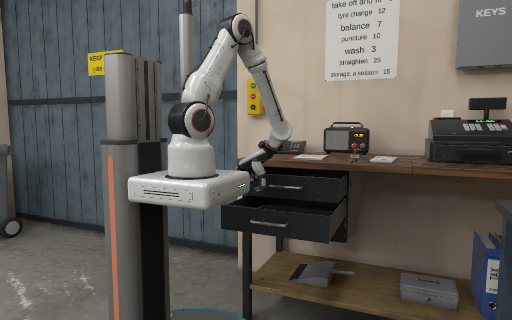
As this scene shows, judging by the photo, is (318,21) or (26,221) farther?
(26,221)

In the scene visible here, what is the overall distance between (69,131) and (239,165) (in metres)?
2.614

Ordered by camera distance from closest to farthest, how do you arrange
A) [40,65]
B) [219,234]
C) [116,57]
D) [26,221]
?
[116,57] → [219,234] → [40,65] → [26,221]

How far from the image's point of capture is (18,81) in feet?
11.655

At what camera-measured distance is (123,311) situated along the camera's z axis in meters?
1.125

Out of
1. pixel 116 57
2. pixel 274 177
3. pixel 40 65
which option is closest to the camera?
pixel 116 57

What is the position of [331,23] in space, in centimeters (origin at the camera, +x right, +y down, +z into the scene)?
(46.1, -83.3, 208.6)

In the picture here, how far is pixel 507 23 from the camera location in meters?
1.672

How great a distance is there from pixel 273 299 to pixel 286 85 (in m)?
1.347

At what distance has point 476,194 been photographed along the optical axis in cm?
187.0

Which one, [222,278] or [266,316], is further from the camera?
[222,278]

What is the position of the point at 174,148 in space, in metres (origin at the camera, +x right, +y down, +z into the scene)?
(-0.246, -0.035, 1.032)

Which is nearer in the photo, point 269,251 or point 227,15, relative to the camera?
point 269,251

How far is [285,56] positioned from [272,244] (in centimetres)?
127.6

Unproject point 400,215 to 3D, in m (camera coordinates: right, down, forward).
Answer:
(0.861, 0.331, 2.035)

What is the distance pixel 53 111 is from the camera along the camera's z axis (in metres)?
3.403

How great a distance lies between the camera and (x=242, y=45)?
116.2cm

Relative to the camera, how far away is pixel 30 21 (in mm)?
3413

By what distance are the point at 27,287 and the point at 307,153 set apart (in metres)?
2.000

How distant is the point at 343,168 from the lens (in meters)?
1.550

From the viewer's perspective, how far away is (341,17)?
2.059 metres

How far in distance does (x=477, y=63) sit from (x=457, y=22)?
267 mm

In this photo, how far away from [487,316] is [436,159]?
73.0 cm
